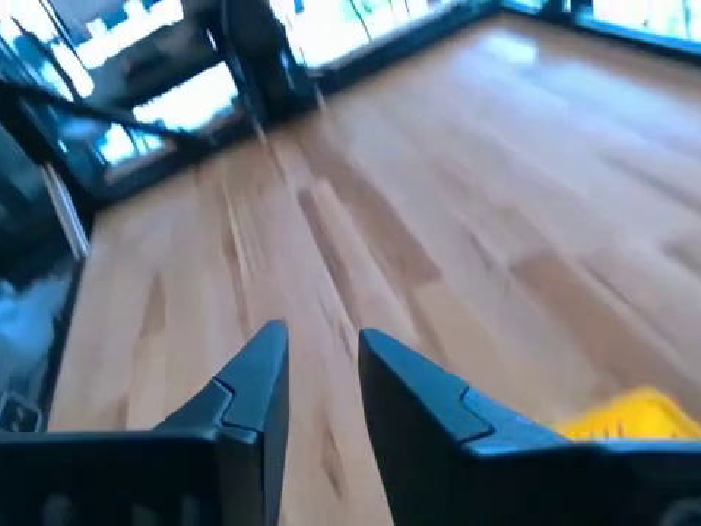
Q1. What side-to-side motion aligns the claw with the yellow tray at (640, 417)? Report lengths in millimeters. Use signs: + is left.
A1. -155

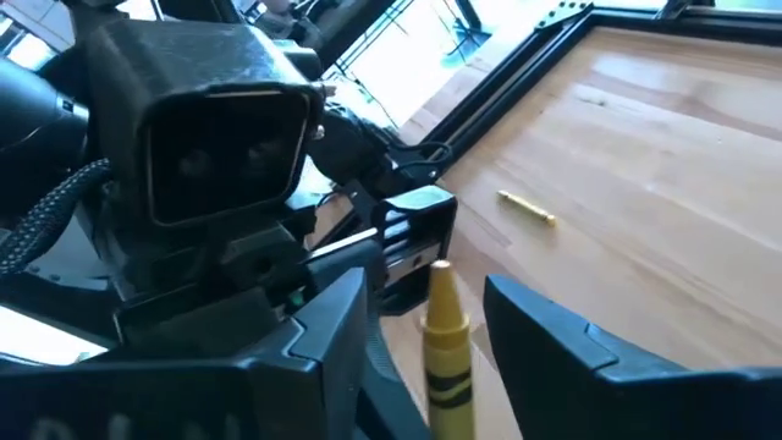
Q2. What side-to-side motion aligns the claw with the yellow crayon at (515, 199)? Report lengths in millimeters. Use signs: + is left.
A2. -124

